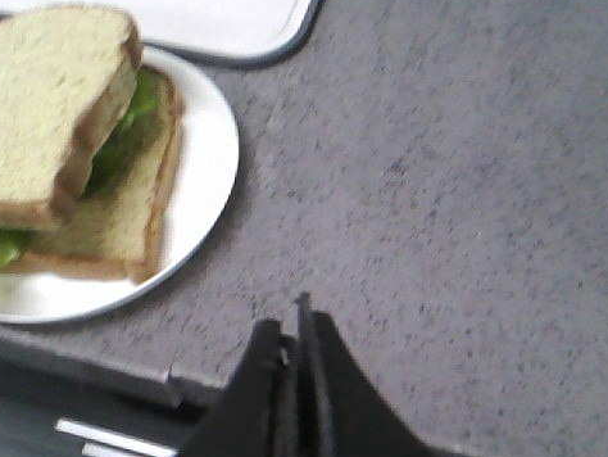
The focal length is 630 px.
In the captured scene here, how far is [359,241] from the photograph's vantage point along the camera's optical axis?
342mm

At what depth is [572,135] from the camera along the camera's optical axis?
1.250 ft

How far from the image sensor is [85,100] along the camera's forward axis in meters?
0.301

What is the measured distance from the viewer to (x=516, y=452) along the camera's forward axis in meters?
0.284

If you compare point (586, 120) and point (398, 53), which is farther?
point (398, 53)

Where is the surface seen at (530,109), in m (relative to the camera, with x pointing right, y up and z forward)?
(0.139, 0.073, 0.392)

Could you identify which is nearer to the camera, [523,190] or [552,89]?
[523,190]

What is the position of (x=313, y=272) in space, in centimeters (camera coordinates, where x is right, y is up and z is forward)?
(0.5, -2.3, 33.3)

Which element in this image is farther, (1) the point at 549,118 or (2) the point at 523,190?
(1) the point at 549,118

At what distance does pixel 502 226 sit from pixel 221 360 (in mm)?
165

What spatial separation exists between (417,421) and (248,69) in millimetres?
242

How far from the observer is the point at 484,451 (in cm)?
28.5

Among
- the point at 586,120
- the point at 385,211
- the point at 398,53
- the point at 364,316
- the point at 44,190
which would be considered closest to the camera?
the point at 44,190

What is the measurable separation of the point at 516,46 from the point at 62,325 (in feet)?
1.082

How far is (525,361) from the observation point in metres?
0.306

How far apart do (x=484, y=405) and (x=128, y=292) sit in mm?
174

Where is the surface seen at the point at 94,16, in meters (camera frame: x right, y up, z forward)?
(-0.118, 0.119, 0.347)

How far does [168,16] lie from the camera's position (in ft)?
1.413

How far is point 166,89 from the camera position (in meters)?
0.376

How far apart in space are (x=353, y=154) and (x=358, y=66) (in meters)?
0.075

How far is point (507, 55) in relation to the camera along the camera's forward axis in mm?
418

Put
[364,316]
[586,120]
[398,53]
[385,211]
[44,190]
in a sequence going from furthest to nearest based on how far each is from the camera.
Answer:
[398,53] → [586,120] → [385,211] → [364,316] → [44,190]

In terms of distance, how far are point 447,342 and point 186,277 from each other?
0.444 ft
